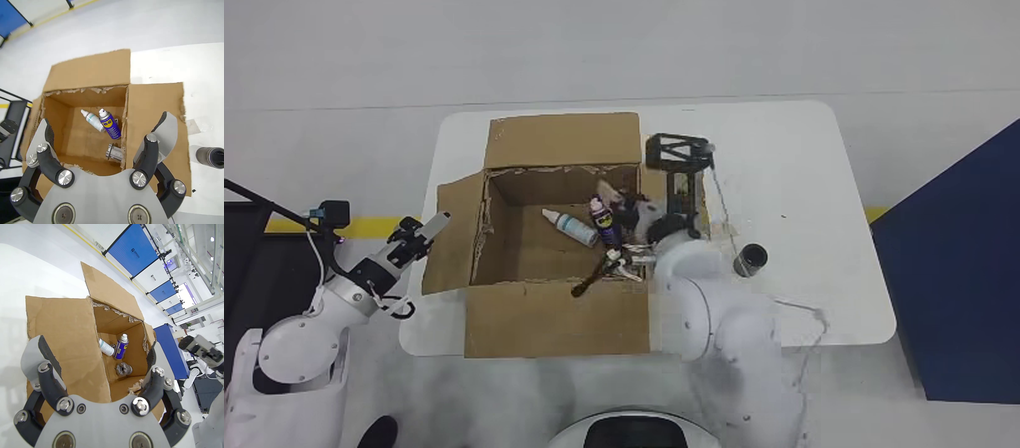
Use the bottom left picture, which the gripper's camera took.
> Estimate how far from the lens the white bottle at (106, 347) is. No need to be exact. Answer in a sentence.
The distance from the camera to the white bottle at (106, 347) is 39 cm.
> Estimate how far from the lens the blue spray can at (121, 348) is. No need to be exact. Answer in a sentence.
The distance from the camera to the blue spray can at (121, 348) is 42 cm.
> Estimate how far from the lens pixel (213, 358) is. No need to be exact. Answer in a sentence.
The distance from the camera to pixel (213, 358) is 27 cm.
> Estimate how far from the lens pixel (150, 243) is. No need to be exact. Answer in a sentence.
The distance from the camera to pixel (150, 243) is 267 cm.
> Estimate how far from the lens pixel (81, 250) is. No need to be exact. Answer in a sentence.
The distance from the camera to pixel (81, 250) is 200 cm.
